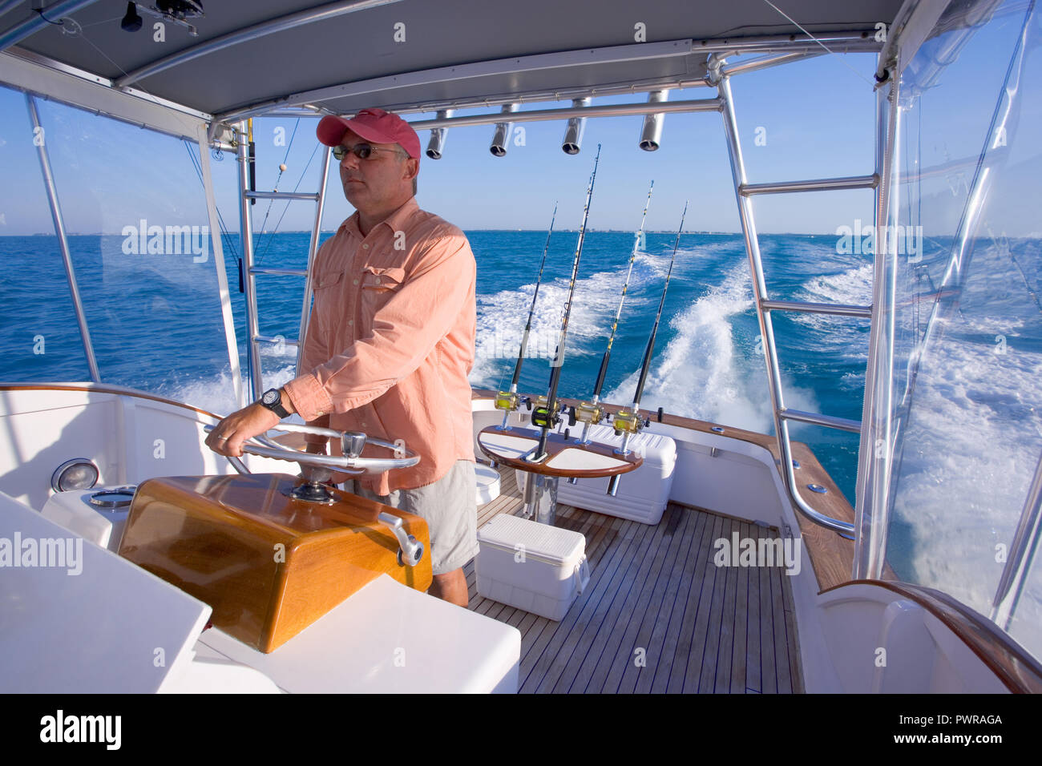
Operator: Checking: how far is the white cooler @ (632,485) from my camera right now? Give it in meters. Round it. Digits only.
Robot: 3.81
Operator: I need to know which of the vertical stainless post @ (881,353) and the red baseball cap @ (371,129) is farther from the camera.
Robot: vertical stainless post
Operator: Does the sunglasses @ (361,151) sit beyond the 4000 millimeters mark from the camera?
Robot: no
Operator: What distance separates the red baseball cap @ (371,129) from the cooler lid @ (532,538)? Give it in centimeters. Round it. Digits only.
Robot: 179
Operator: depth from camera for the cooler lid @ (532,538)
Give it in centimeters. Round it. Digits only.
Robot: 273
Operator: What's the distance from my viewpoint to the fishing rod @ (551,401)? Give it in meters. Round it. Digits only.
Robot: 3.03
